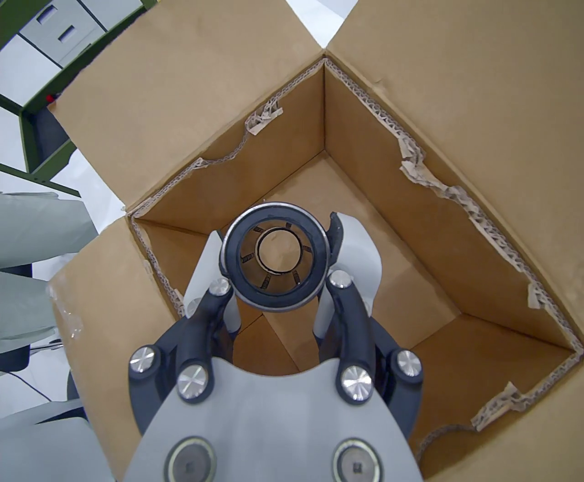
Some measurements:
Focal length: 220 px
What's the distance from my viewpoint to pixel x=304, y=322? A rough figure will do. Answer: 30 cm
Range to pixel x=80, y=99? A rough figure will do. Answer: 18 cm
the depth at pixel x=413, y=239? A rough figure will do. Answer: 26 cm
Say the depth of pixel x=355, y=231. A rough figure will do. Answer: 10 cm
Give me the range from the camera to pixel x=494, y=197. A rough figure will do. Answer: 13 cm
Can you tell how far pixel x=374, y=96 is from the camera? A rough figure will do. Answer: 16 cm
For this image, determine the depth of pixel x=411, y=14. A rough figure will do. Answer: 13 cm
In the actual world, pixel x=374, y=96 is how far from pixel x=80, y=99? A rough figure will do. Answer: 25 cm
